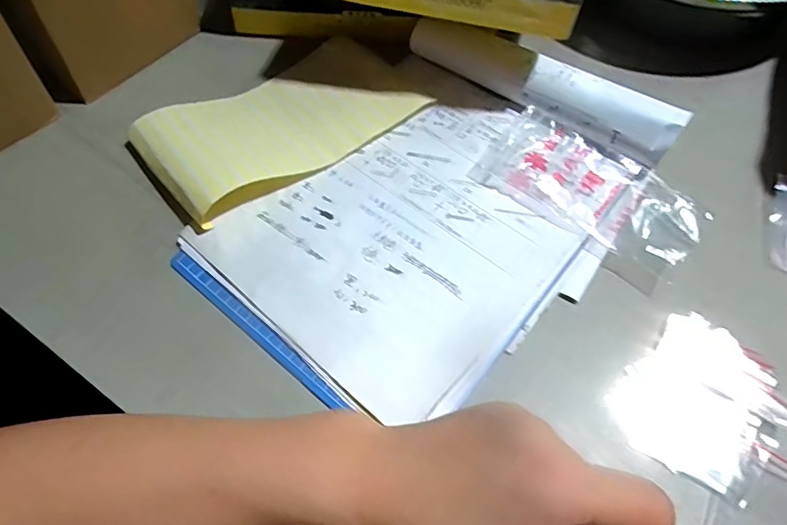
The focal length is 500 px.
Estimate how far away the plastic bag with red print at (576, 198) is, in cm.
36.2
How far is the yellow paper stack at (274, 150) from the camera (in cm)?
40.0
